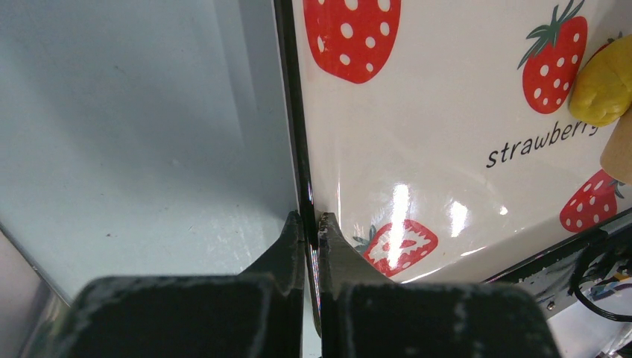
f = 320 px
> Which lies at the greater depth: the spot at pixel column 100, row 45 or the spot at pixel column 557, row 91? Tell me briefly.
My answer is the spot at pixel column 557, row 91.
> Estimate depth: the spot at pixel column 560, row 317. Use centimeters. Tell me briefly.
That's 40.8 cm.
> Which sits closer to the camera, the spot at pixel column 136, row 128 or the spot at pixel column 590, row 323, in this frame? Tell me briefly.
The spot at pixel column 136, row 128 is closest.
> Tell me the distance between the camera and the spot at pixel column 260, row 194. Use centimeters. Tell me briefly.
Somewhere near 13.7 cm.
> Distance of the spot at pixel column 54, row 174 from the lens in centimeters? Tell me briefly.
It's 10.2 cm away.
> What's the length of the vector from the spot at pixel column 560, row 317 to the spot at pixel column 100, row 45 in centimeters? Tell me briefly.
Around 53.5 cm.
